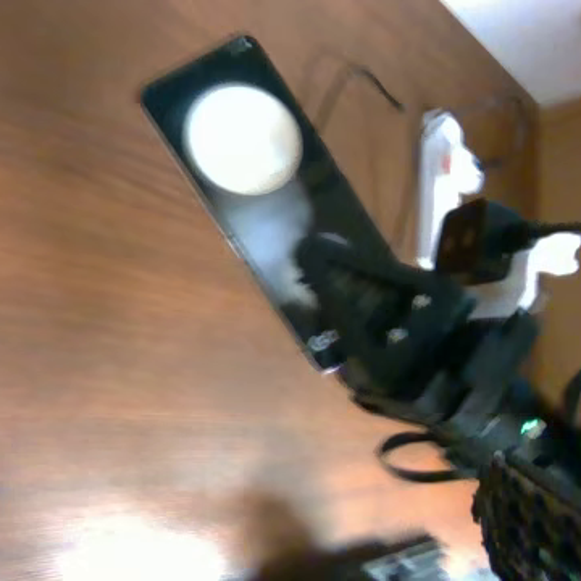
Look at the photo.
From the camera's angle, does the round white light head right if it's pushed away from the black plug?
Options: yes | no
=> no
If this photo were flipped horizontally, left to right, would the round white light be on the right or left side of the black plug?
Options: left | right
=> right
